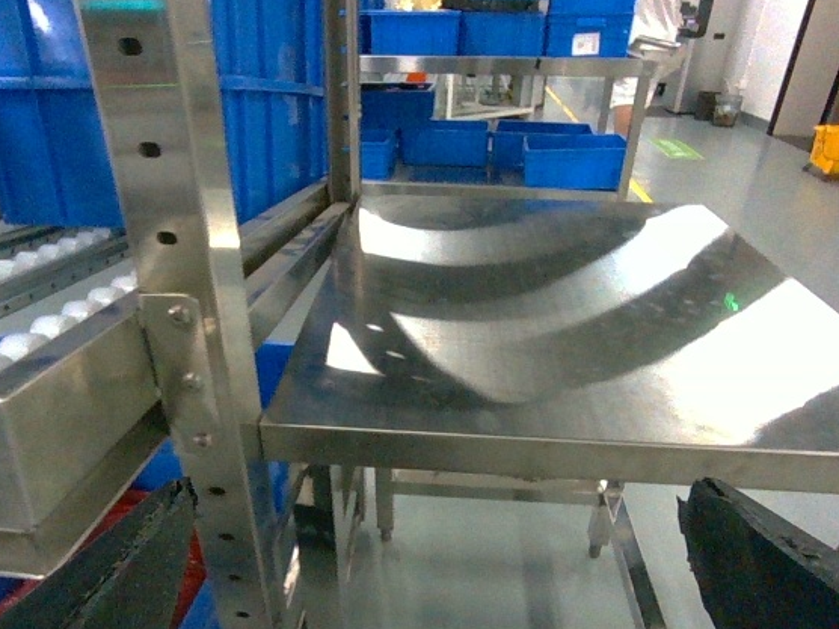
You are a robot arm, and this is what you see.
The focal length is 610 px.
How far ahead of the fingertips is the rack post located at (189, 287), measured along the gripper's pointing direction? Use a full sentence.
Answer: Only counting the approach direction, the rack post located at (189, 287) is forward of the fingertip plane by 252 millimetres.
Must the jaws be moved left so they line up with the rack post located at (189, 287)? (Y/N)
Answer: Y
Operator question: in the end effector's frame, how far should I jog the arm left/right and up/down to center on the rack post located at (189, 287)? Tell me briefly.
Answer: Shift 124 millimetres to the left and 72 millimetres down.
